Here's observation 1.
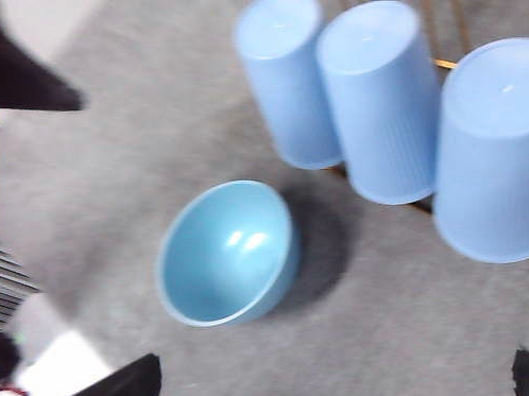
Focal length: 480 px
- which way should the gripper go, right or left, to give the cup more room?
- left
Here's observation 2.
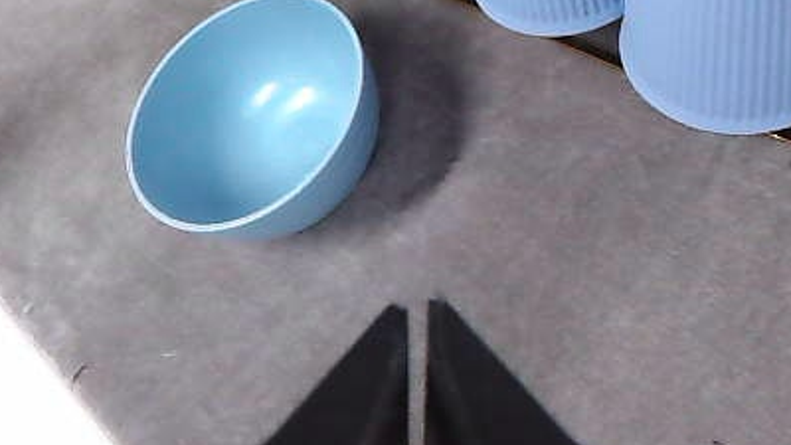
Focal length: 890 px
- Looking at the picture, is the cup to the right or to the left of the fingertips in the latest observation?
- right
